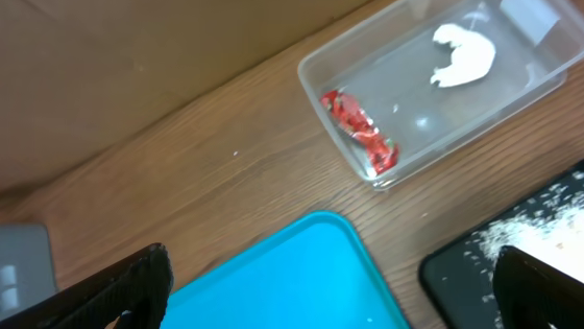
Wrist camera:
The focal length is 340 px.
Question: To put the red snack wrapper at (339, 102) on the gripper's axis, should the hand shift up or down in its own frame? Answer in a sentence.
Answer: Go down.

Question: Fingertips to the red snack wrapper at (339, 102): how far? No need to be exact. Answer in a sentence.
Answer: It measures 39 cm.

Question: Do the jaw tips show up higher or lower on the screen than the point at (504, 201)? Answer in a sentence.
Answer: In the camera image, the jaw tips appear lower than the point at (504, 201).

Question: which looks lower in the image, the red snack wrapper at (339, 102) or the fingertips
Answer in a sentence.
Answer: The fingertips are lower in the image.

